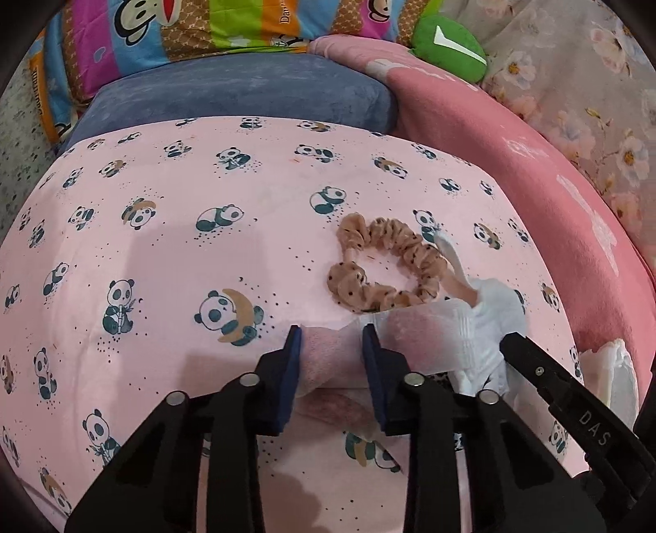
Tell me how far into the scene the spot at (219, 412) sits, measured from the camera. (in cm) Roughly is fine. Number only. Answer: 6
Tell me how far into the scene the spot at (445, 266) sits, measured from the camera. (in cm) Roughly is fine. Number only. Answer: 15
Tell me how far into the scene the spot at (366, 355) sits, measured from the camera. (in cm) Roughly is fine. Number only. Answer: 10
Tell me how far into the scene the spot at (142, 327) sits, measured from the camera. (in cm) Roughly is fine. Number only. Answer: 10
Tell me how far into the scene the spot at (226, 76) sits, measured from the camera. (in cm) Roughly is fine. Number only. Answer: 36
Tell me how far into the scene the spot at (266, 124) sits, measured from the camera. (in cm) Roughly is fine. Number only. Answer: 24
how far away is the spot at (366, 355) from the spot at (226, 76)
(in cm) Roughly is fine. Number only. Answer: 54
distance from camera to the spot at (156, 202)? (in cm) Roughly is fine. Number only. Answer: 15
